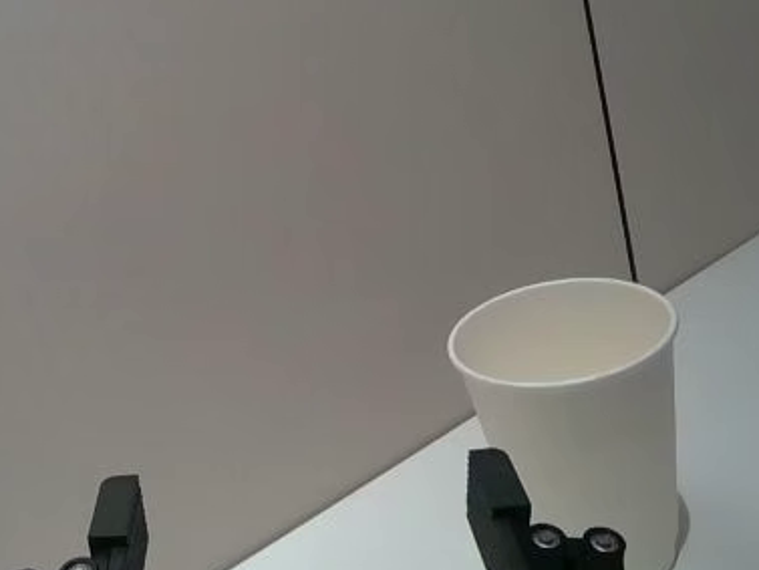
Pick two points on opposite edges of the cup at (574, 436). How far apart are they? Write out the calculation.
True size ≈ 6.9 cm
Endpoints: (487, 439), (676, 433)
Apparent size = √((676 − 487)² + (439 − 433)²) = 189 px
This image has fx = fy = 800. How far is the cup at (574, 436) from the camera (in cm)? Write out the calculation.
Distance from the camera = focal length × true size / apparent size = 800 × 6.9 / 189 = 29.2 cm
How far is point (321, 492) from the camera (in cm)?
42.1
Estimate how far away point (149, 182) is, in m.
0.357
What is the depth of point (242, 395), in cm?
39.3
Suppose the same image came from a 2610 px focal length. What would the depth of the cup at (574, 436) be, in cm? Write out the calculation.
Distance from the camera = focal length × true size / apparent size = 2610 × 6.9 / 189 = 95.3 cm
